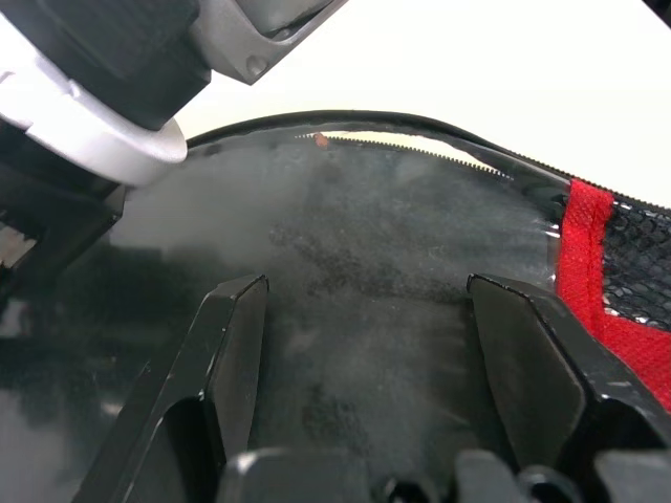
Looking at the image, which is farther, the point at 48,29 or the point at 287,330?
the point at 287,330

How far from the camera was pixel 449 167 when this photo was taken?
12.8 centimetres

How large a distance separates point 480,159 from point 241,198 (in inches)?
2.91

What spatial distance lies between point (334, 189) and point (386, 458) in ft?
0.248

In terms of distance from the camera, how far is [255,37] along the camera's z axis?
0.072 m

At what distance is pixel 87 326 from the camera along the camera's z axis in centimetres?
10.3

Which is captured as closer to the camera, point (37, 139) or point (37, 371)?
point (37, 139)

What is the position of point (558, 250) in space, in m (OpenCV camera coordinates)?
(0.059, -0.001, 0.110)

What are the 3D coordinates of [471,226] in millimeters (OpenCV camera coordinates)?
(38, -7, 118)

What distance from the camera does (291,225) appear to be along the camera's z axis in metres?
0.122

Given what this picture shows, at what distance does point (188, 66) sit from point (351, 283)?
0.209ft

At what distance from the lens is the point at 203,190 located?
0.423 feet

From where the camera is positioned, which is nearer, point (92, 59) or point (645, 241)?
point (92, 59)

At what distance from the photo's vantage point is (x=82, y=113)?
66 millimetres

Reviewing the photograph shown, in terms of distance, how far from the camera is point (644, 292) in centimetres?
10.2

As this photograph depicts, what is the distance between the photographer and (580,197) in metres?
0.111

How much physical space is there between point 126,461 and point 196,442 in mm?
11

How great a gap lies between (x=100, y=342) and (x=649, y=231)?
13.9 centimetres

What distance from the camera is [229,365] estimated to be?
6.8cm

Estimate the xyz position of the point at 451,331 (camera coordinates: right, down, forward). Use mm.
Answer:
(28, 19, 101)

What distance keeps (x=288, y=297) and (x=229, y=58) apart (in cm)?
5.9
